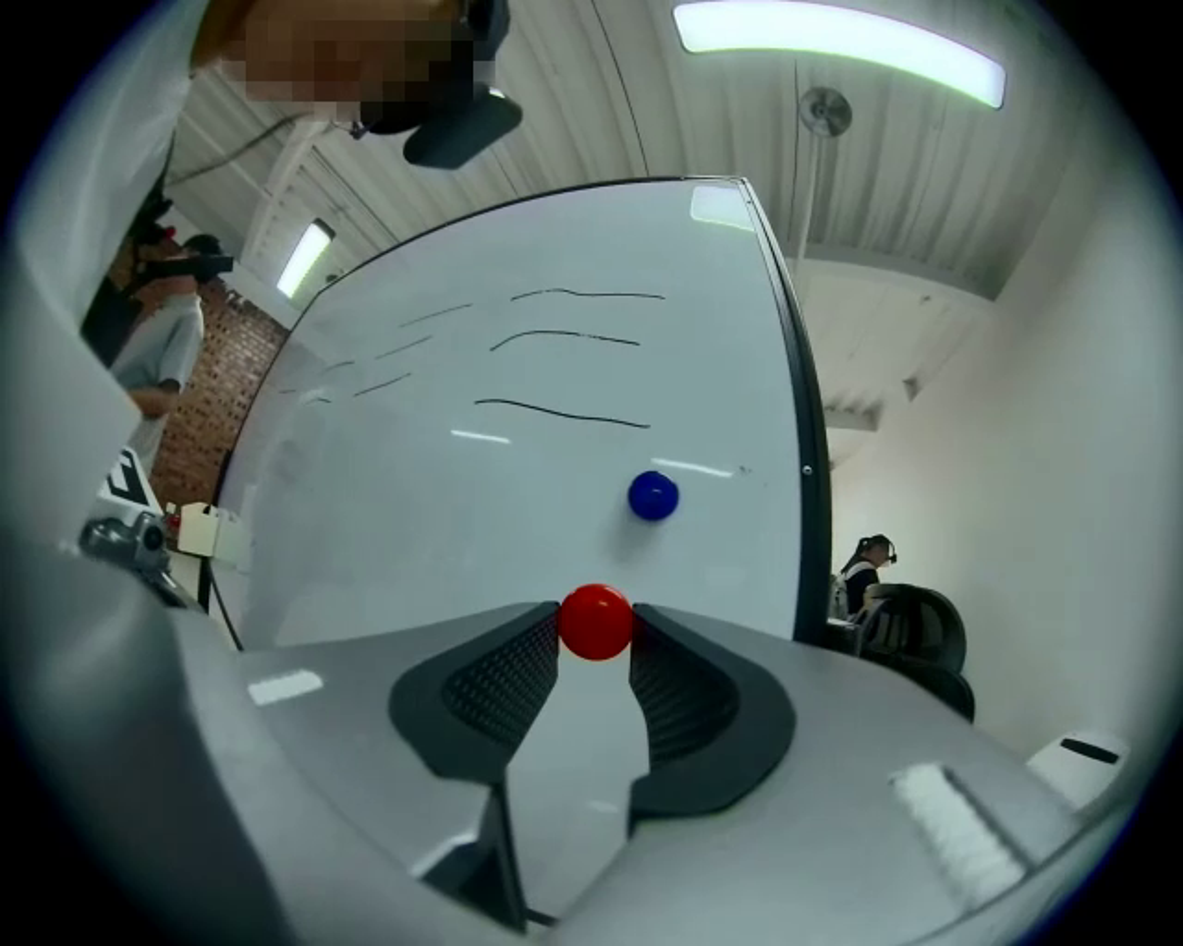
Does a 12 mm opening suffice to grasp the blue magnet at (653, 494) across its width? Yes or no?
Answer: no
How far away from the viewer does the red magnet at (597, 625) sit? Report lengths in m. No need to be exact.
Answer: 0.10 m
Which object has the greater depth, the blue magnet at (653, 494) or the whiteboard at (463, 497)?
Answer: the whiteboard
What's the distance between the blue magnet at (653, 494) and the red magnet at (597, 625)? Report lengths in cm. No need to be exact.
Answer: 8 cm
